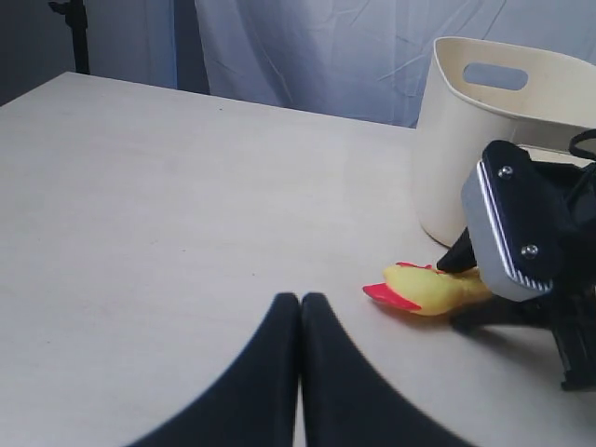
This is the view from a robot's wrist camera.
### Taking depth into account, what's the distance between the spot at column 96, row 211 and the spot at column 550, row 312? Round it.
38 cm

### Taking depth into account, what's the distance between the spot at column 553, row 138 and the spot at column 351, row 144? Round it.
31 cm

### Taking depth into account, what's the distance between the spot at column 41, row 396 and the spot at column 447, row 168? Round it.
36 cm

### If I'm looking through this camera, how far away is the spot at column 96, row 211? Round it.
44 cm

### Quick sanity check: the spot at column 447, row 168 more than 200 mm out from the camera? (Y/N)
Y

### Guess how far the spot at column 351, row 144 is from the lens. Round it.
63 cm

